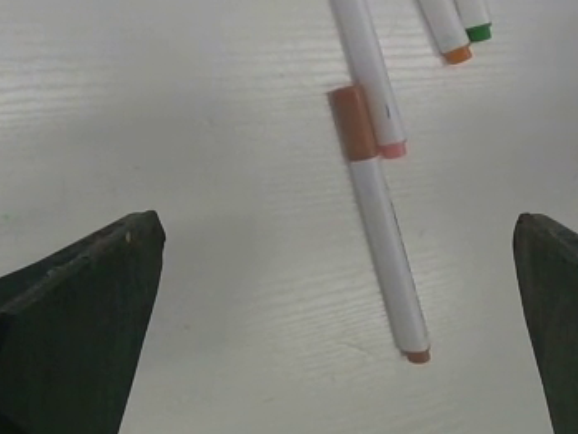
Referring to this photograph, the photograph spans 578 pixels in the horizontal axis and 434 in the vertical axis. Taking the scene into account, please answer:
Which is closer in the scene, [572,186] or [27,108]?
[27,108]

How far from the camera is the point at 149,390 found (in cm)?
26.0

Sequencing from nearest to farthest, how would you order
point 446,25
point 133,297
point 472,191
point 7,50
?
point 133,297
point 7,50
point 446,25
point 472,191

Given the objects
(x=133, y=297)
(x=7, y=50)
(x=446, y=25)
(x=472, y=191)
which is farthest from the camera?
(x=472, y=191)

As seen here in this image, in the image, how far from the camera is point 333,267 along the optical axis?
0.894ft

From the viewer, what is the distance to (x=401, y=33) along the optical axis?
0.27m

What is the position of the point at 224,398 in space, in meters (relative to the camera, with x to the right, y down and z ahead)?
(-0.025, 0.071, 0.268)

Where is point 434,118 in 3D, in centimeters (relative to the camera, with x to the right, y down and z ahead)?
(6.4, -4.3, 27.5)

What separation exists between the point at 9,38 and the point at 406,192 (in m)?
0.16

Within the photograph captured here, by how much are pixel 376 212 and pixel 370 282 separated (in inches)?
1.19

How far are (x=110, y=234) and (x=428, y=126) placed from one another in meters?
0.18

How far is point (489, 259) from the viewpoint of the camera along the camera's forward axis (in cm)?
29.2

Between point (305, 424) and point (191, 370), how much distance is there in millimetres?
55

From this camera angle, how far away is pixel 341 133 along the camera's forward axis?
0.26 metres

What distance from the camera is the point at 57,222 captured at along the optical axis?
0.796 feet

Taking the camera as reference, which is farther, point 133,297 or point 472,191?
point 472,191

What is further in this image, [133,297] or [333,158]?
[333,158]

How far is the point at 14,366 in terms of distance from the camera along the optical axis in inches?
3.75

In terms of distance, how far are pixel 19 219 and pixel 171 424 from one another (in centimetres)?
9.6

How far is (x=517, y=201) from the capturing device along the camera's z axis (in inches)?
11.49

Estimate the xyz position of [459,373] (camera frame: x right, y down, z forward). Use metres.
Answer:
(0.078, 0.071, 0.295)

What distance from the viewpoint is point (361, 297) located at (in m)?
0.28

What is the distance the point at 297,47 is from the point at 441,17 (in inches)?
2.50
